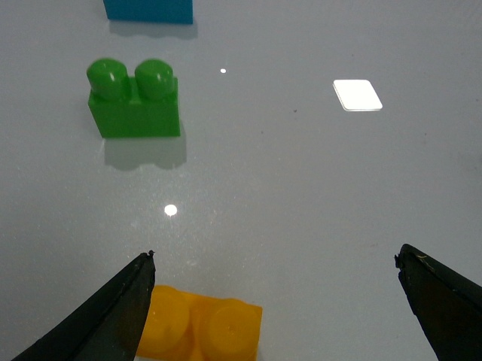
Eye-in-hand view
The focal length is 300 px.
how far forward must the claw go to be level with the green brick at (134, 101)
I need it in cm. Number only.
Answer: 14.3
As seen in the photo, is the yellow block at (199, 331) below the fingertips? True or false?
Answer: true
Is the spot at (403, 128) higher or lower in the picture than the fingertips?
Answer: higher
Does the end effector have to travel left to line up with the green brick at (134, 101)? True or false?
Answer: true
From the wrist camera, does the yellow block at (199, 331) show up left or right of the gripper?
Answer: left
